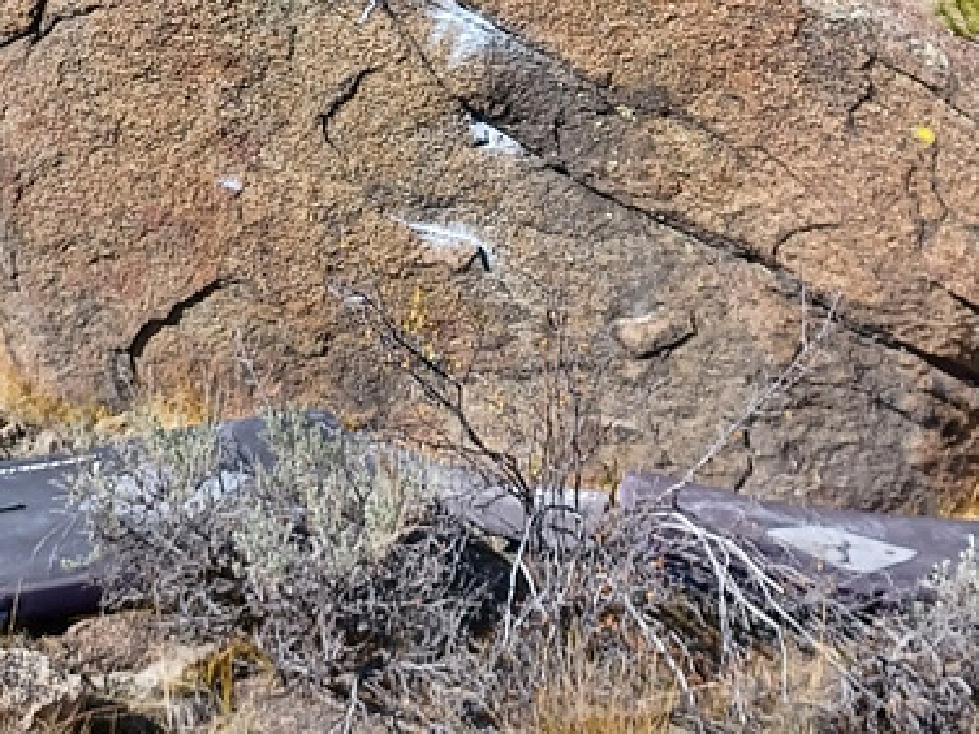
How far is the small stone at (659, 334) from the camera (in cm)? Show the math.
Opposite edges: (614, 339), (695, 323)
Actual size ≈ 27.7 cm
Apparent size = √((695 − 614)² + (339 − 323)²) = 83 px
Focal length ≈ 1860 px
Distance = focal length × actual size ÷ apparent size = 1860 × 27.7 ÷ 83 = 620.7 cm
